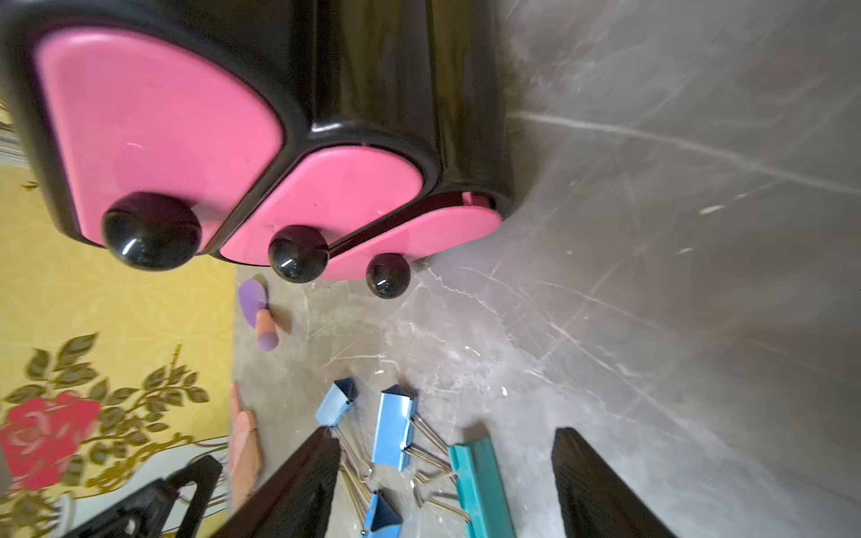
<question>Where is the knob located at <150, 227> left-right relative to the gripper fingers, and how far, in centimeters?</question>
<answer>11.0 cm left</answer>
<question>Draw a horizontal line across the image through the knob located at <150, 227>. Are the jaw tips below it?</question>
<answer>yes</answer>
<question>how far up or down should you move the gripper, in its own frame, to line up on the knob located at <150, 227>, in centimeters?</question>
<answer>5.0 cm up</answer>
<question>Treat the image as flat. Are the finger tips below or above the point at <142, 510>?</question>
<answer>above</answer>
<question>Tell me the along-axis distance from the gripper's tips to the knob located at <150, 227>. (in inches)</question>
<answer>roughly 1.8 in</answer>
